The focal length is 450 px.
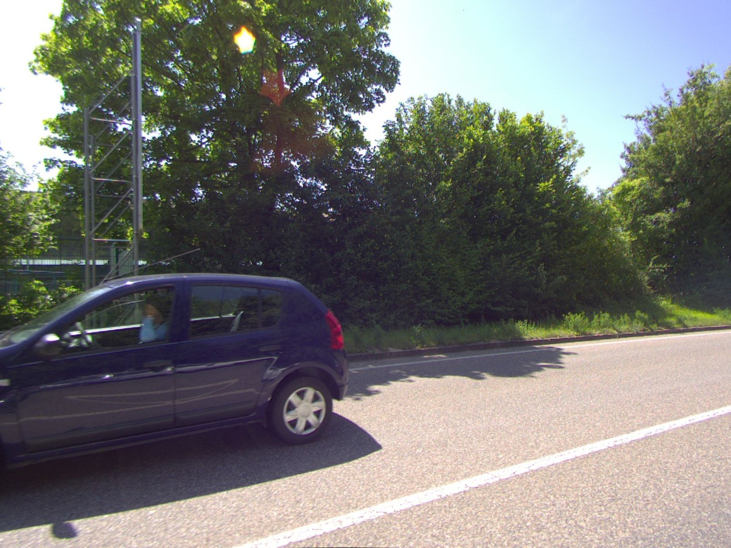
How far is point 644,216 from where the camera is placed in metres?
21.7

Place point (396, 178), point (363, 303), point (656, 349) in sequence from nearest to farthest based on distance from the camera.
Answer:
1. point (363, 303)
2. point (656, 349)
3. point (396, 178)

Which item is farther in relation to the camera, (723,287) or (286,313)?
(723,287)

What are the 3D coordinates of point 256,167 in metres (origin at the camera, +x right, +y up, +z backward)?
(-2.84, 2.67, -11.63)

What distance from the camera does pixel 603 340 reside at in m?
10.0

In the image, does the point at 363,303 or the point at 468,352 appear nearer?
the point at 363,303

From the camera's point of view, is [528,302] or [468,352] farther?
[528,302]

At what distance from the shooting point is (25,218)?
886 centimetres

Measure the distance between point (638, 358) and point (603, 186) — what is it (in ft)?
55.9

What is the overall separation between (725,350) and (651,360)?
236 centimetres

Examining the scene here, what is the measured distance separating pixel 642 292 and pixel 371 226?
45.7 ft

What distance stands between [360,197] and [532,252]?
20.9 feet

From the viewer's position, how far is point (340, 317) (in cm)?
435

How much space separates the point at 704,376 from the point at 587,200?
1349 cm

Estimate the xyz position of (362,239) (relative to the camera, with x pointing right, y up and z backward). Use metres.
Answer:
(-0.10, 0.96, -13.07)

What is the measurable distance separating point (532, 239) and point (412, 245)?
4.29m

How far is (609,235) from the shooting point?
67.7 ft

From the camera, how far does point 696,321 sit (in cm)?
1416

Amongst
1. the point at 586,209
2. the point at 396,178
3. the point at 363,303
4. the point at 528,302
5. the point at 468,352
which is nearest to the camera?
the point at 363,303

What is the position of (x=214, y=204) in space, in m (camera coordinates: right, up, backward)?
(-3.73, 1.64, -10.99)

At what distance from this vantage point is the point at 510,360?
302 inches

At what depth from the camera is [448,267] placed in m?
13.6

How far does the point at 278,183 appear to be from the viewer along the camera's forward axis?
465 inches
